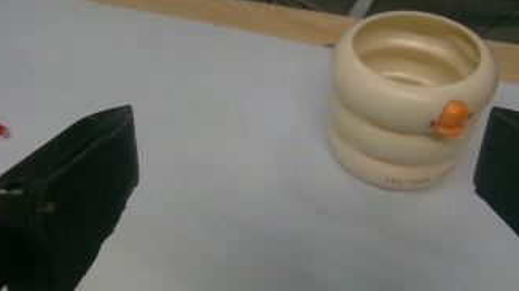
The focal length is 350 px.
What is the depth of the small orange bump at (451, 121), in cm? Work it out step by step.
True span ≈ 2.2 cm
Edge pixels: (445, 136), (461, 100)
Apparent span = √((461 − 445)² + (136 − 100)²) = 39 px
Distance = focal length × true span / apparent span = 350 × 2.2 / 39 = 19.7 cm
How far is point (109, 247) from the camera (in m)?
0.243
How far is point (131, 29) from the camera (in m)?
0.447
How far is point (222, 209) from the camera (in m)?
0.258
